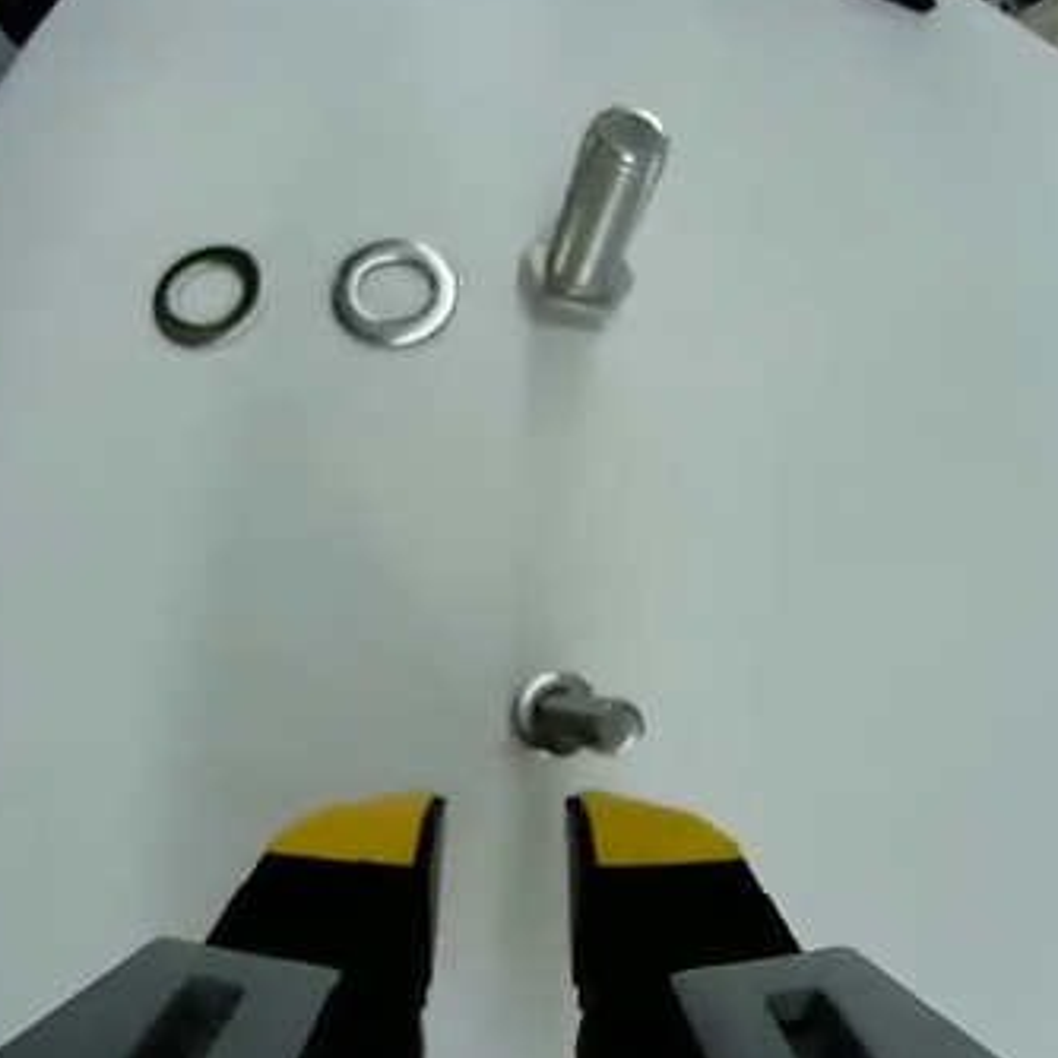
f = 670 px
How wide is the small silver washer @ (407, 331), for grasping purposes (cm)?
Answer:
3.5 centimetres
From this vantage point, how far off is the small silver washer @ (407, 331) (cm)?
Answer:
18.1 centimetres
